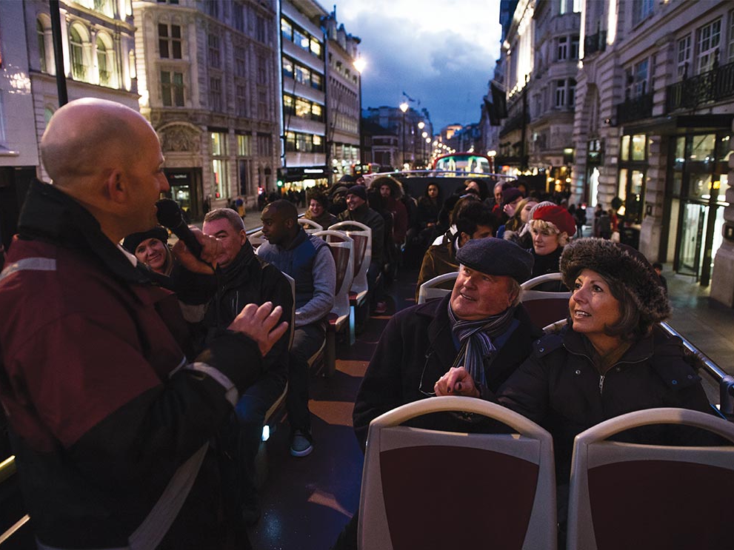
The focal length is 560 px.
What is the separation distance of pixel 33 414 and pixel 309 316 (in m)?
3.45

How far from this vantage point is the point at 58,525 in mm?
1561

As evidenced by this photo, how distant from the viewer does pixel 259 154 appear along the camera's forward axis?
154ft

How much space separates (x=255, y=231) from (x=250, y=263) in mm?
3669

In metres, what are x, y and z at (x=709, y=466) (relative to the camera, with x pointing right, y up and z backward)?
(1.18, -0.66, -1.92)

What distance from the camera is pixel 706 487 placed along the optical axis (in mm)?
1930

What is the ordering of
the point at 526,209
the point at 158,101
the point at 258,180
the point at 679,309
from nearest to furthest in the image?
the point at 526,209
the point at 679,309
the point at 158,101
the point at 258,180

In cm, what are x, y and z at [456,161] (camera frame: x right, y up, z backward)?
(394, 502, -2448)

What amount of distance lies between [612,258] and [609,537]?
1.22 m

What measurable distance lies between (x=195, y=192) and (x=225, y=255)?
34860mm

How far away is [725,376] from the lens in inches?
105

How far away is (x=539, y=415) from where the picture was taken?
2.49m

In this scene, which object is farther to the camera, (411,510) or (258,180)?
(258,180)

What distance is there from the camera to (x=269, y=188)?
49661 mm

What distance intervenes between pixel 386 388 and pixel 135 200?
5.36 ft

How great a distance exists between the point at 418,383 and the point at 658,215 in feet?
55.9

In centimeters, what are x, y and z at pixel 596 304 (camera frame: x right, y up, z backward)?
(105, -14, -254)

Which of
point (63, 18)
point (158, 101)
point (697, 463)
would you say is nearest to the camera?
point (697, 463)

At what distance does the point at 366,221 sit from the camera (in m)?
8.21

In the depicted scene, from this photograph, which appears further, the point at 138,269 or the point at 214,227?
the point at 214,227

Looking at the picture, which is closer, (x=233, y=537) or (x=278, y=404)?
(x=233, y=537)

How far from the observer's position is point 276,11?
50067 millimetres

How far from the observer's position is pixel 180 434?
144 centimetres
